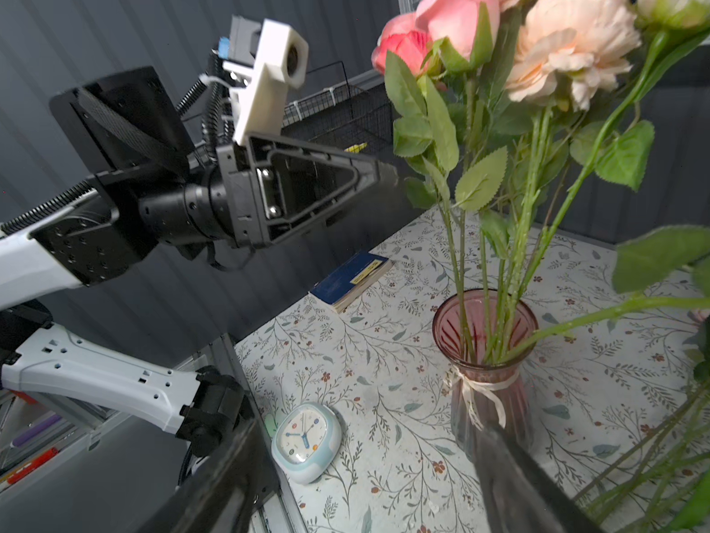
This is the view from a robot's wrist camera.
Question: Picture a shutter sliding down over the image from the top. Which gets covered first: the vase near 501,377 or the peach bloom near 576,38?
Answer: The peach bloom

Question: Would the vase near 501,377 need a longer hook than the peach bloom near 576,38 to pull it in to the camera?
Answer: Yes

Question: Towing the vase near 501,377 and the peach bloom near 576,38 away from the lens together, is the vase near 501,377 the trailing one?
Answer: No

